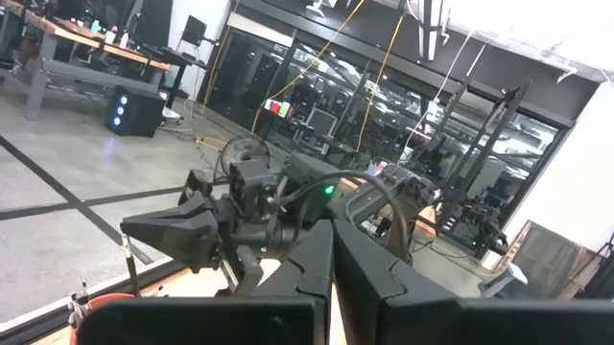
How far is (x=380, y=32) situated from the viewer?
4558 mm

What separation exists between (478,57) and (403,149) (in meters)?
1.619

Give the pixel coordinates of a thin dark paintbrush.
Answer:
(129,266)

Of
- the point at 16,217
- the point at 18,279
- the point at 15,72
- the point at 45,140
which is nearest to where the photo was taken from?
the point at 18,279

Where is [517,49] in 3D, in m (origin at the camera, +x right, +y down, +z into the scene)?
(2.757, -1.669, 4.058)

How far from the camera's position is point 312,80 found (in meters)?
4.814

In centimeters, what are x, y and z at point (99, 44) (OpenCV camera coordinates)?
(-199.5, -124.8, 292.4)

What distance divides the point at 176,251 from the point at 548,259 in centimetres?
333.8

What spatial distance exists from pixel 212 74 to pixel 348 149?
2566 mm

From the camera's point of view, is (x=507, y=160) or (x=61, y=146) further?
(x=507, y=160)

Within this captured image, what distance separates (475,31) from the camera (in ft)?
13.852

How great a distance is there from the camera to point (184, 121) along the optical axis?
4.683m

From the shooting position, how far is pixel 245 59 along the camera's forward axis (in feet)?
16.368

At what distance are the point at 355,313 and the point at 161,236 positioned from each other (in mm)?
252

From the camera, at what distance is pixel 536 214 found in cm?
423.1

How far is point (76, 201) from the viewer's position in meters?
2.026

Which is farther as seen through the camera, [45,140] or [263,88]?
[263,88]

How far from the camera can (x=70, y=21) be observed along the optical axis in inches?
114.78
